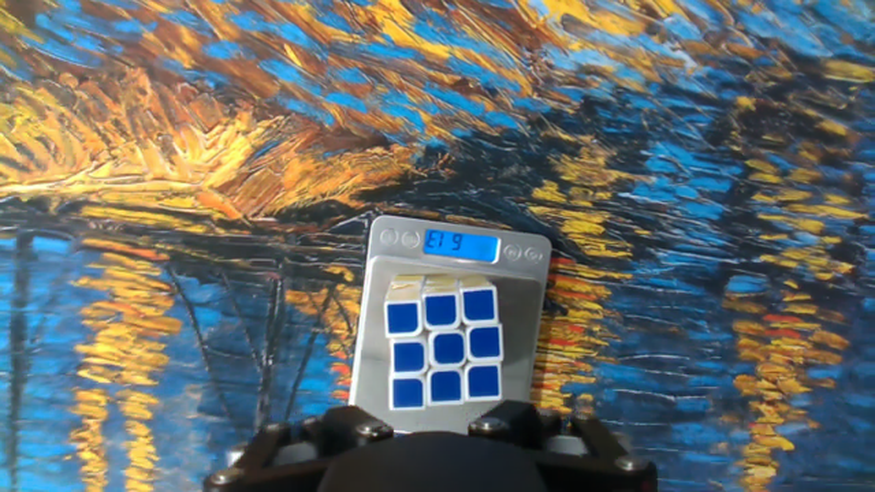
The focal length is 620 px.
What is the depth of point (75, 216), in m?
0.353
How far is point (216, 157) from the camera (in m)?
0.353
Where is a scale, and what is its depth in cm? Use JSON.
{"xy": [454, 275], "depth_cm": 35.3}
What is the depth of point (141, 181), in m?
0.353
